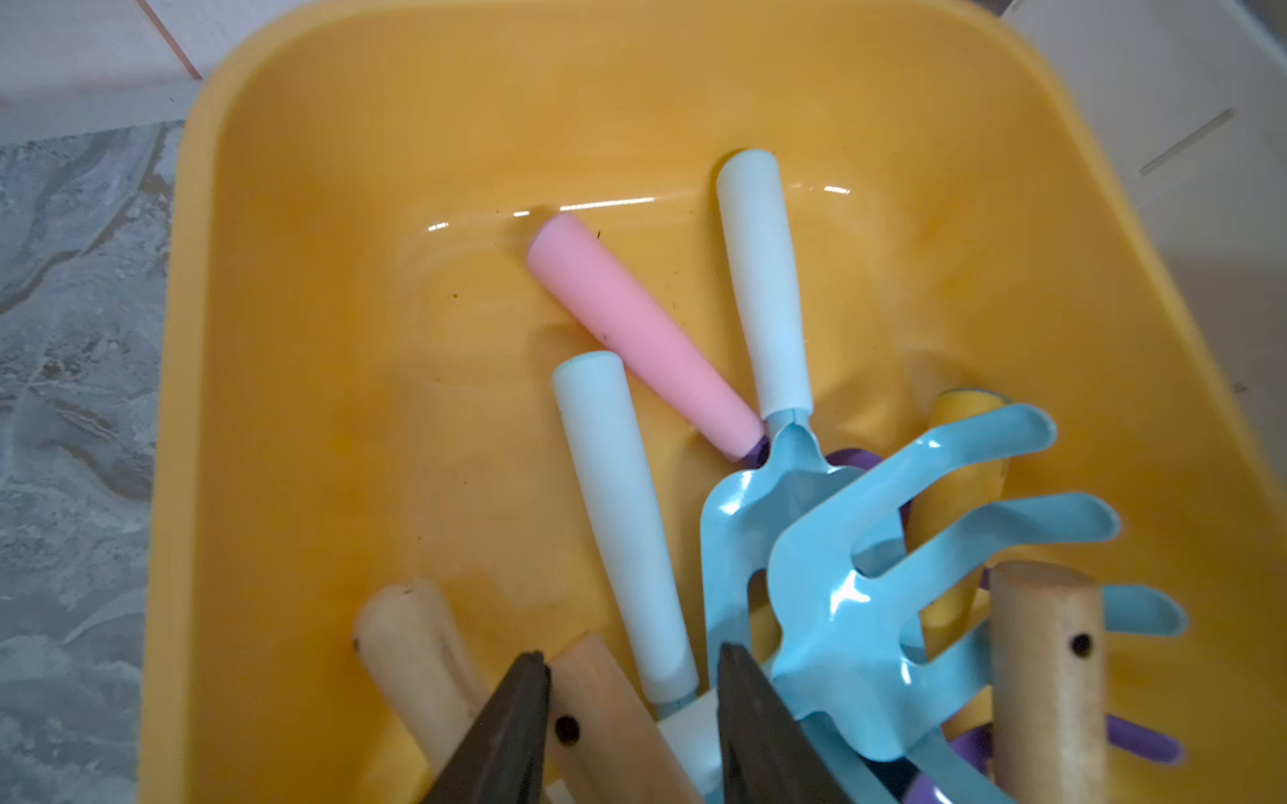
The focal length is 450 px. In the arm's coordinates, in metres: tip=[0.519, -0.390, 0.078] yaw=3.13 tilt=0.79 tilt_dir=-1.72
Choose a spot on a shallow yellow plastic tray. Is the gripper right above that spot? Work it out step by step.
Shallow yellow plastic tray: at (364, 459)
Spot straight below the gripper: (616, 640)
Offset right in the image ≈ -0.076 m
Offset up in the image ≈ 0.047 m
Image right, in the arm's axes = (cos(yaw), sin(yaw)) = (cos(3.13), sin(3.13)) = (-1.000, 0.012)
Image up, in the arm's axes = (-sin(yaw), cos(yaw)) = (-0.012, -1.000)
Move = offset right × image right + offset up × image up = -0.076 × (-1.000, 0.012) + 0.047 × (-0.012, -1.000) = (0.075, -0.048) m
Goal = tip + move = (0.519, -0.390) + (0.075, -0.048) = (0.594, -0.438) m
Length of the move = √(0.075² + (-0.048)²) = 0.089 m
Lined up (within 0.02 m)? 0.089 ≥ 0.02, so no
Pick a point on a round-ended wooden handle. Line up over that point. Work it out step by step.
Round-ended wooden handle: at (1048, 604)
Spot straight below the gripper: (616, 640)
Offset right in the image ≈ 0.102 m
Offset up in the image ≈ 0.009 m
Image right, in the arm's axes = (cos(yaw), sin(yaw)) = (cos(3.13), sin(3.13)) = (-1.000, 0.012)
Image up, in the arm's axes = (-sin(yaw), cos(yaw)) = (-0.012, -1.000)
Move = offset right × image right + offset up × image up = 0.102 × (-1.000, 0.012) + 0.009 × (-0.012, -1.000) = (-0.102, -0.008) m
Goal = tip + move = (0.519, -0.390) + (-0.102, -0.008) = (0.417, -0.398) m
Length of the move = √((-0.102)² + (-0.008)²) = 0.102 m
Lined up before moving (within 0.02 m)? 0.102 ≥ 0.02, so no
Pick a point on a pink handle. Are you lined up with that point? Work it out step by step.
Pink handle: at (574, 266)
Spot straight below the gripper: (616, 640)
Offset right in the image ≈ -0.016 m
Offset up in the image ≈ 0.099 m
Image right, in the arm's axes = (cos(yaw), sin(yaw)) = (cos(3.13), sin(3.13)) = (-1.000, 0.012)
Image up, in the arm's axes = (-sin(yaw), cos(yaw)) = (-0.012, -1.000)
Move = offset right × image right + offset up × image up = -0.016 × (-1.000, 0.012) + 0.099 × (-0.012, -1.000) = (0.015, -0.099) m
Goal = tip + move = (0.519, -0.390) + (0.015, -0.099) = (0.534, -0.489) m
Length of the move = √(0.015² + (-0.099)²) = 0.100 m
Lined up (within 0.02 m)? 0.100 ≥ 0.02, so no
